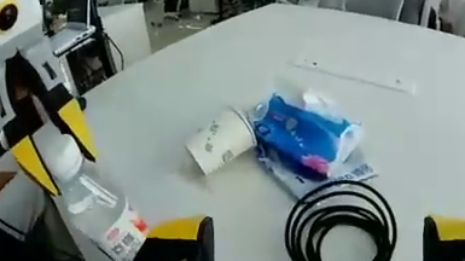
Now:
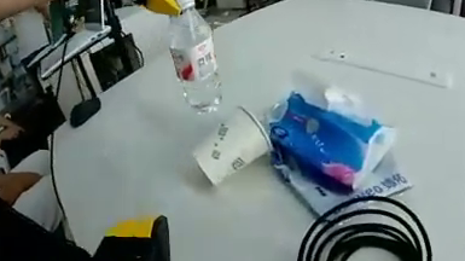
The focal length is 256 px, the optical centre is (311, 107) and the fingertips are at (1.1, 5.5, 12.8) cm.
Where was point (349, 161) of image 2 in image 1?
[324, 153]
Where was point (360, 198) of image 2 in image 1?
[334, 182]
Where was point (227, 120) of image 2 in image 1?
[217, 118]
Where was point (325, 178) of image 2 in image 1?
[303, 168]
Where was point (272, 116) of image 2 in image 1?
[255, 115]
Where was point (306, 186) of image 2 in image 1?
[287, 176]
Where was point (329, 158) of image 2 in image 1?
[306, 152]
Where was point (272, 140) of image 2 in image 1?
[256, 136]
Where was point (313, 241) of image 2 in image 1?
[296, 219]
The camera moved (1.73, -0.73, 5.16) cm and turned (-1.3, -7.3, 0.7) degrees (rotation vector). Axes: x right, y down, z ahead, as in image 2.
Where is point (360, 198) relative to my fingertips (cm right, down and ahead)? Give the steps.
In image 1: (334, 182)
Lens distortion: too large to triangulate
Depth ≈ 23.4 cm
Right of the camera ≈ 4.7 cm
Down from the camera ≈ 8.9 cm
From the fingertips = (right, down, depth) − fingertips = (4.7, 8.9, 23.4) − (1.1, 5.5, 12.8) = (3.6, 3.4, 10.6) cm
Would closing now pinch that exact spot? no
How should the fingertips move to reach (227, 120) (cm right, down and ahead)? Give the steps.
In image 1: (217, 118)
Lens distortion: small
With the camera's turn undone = (217, 118) rotated by (1.3, 7.3, -0.7) degrees = (253, 113)
Parallax in x = 253 − 227 = 26 px
Pixels from centre = 253 − 311 = -58 px
Depth = (focal length × move right − pixels from centre × move ahead) / parallax = (256 × 1.73 − (-58) × 5.16) / 26 = (442.88 − (-299.28)) / 26 = 742.16 / 26 = 28.5 cm
Right of the camera ≈ -9.8 cm
Down from the camera ≈ 1.6 cm
From the fingertips = (right, down, depth) − fingertips = (-9.8, 1.6, 28.5) − (1.1, 5.5, 12.8) = (-10.9, -3.9, 15.7) cm
Would closing now pinch that exact spot? no
